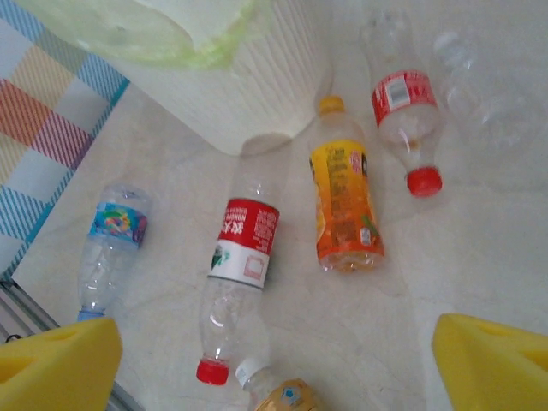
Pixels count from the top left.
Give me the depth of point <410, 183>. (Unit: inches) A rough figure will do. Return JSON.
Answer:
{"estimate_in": 13}
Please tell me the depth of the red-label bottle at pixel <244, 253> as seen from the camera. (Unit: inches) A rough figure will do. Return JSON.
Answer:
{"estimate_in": 14}
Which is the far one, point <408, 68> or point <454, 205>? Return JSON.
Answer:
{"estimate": "point <408, 68>"}
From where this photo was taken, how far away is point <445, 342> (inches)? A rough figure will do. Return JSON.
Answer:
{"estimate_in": 3}
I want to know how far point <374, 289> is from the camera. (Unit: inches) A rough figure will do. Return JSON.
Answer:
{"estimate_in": 13}
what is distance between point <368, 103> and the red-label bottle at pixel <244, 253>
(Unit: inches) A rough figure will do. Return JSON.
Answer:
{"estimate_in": 10}
